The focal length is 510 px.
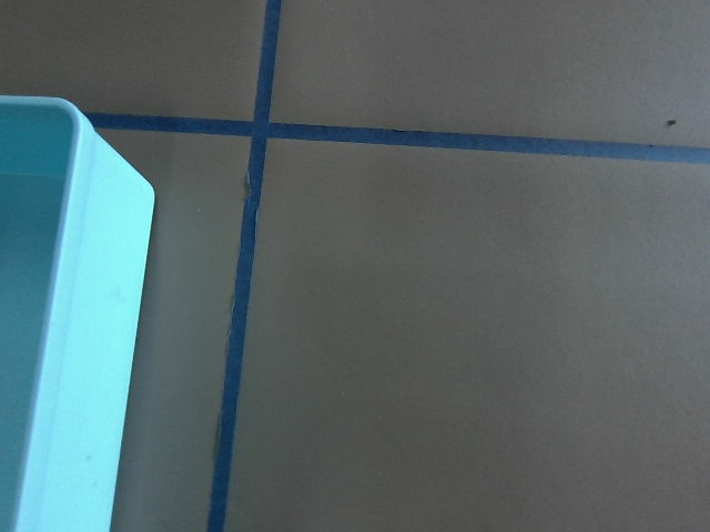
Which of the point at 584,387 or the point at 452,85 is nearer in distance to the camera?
the point at 584,387

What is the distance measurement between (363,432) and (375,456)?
0.050 feet

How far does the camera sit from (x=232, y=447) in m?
0.309

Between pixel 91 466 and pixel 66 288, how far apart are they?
0.338 feet

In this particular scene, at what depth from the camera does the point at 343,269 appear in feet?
1.050

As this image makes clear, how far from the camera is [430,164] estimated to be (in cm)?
32.6

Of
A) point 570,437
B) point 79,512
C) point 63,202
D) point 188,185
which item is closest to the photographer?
point 63,202

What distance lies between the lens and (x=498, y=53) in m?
0.333

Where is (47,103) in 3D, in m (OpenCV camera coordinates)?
(-0.136, -0.071, 0.224)

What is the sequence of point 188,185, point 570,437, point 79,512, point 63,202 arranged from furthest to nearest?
1. point 188,185
2. point 570,437
3. point 79,512
4. point 63,202

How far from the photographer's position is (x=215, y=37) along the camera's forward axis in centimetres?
34.1

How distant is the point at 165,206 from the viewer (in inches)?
12.91

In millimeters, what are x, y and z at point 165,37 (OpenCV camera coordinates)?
(-127, -152, 342)

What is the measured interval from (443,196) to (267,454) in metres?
0.192

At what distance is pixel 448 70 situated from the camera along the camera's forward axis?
1.093ft

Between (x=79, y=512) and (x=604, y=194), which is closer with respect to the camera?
(x=79, y=512)

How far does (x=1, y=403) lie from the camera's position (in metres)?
0.312

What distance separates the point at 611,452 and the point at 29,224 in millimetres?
385

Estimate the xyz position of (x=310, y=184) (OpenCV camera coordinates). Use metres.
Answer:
(-0.030, -0.051, 0.327)

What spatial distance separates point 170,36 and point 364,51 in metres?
0.130

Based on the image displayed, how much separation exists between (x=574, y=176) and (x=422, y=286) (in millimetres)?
118

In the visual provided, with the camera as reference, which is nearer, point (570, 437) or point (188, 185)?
point (570, 437)

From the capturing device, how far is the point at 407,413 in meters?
0.309
